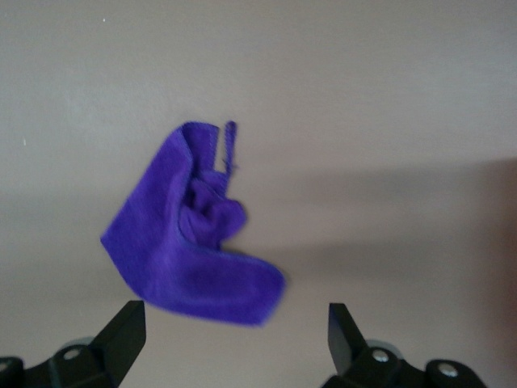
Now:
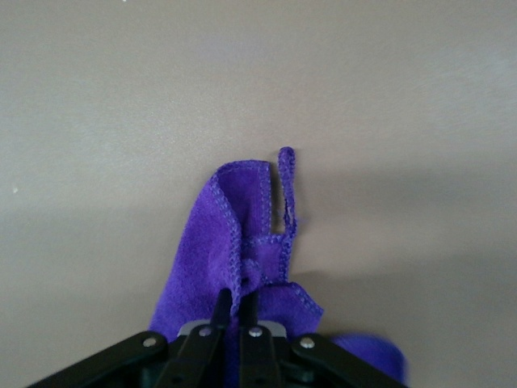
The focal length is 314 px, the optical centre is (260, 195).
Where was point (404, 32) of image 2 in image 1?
[281, 57]
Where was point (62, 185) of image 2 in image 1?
[58, 141]
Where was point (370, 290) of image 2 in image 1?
[257, 217]
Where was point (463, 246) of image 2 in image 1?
[313, 192]
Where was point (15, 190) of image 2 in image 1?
[25, 142]
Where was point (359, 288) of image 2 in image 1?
[250, 216]
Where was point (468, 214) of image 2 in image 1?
[316, 172]
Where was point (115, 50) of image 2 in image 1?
[97, 52]
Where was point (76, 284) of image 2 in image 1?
[66, 208]
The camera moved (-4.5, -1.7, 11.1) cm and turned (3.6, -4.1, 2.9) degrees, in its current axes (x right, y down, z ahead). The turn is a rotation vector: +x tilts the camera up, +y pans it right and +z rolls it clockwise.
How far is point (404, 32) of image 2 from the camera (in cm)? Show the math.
In image 1: (281, 57)
Lens distortion: small
Without the rotation = (281, 57) rotated by (-3.6, 4.1, -2.9) degrees = (296, 78)
Parallax in x = 296 - 404 = -108 px
Pixels from centre = 296 - 260 = 36 px
Depth = (focal length * move right - pixels from centre * move ahead) / parallax = (314 * (-4.5) - 36 * 11.1) / (-108) = (-1413 - 399.6) / (-108) = -1812.6 / (-108) = 16.8 cm
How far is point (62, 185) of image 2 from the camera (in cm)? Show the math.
In image 1: (58, 141)
Lens distortion: small
Without the rotation = (58, 141) rotated by (-3.6, 4.1, -2.9) degrees = (88, 172)
Parallax in x = 88 - 62 = 26 px
Pixels from centre = 88 - 260 = -172 px
Depth = (focal length * move right - pixels from centre * move ahead) / parallax = (314 * (-4.5) - (-172) * 11.1) / 26 = (-1413 - (-1909.2)) / 26 = 496.2 / 26 = 19.1 cm
